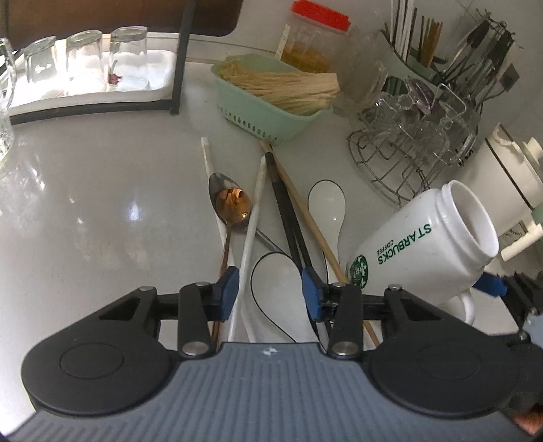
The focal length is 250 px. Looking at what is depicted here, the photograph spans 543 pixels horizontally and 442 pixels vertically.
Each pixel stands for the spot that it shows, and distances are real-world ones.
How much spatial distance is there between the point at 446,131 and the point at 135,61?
1.550 ft

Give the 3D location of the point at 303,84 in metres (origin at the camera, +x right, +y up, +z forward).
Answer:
(0.038, 0.151, 0.267)

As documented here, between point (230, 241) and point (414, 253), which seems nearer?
point (414, 253)

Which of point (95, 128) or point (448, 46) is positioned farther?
point (448, 46)

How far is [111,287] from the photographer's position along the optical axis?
6.22 inches

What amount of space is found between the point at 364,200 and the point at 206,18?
0.319 metres

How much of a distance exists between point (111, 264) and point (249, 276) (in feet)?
0.367

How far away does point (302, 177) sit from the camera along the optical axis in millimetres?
289

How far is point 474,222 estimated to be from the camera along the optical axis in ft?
0.540

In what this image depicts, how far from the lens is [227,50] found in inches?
14.83

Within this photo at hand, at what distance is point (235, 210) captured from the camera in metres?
0.216

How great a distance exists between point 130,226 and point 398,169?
38.8 centimetres

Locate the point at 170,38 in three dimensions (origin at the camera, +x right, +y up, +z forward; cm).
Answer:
(-16.6, 29.0, 32.4)

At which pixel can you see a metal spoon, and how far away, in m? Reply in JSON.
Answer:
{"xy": [232, 204], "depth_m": 0.217}

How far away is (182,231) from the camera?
0.669ft

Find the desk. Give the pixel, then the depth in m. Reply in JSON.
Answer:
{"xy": [101, 204], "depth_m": 0.190}

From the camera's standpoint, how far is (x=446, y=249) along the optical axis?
0.140 m

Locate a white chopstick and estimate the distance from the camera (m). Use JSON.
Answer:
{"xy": [253, 211], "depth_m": 0.230}

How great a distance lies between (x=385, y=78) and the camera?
317mm

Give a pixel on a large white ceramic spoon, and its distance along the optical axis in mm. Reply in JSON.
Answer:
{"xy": [277, 289], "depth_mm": 200}

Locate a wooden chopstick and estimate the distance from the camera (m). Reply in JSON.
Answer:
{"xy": [305, 214], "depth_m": 0.243}
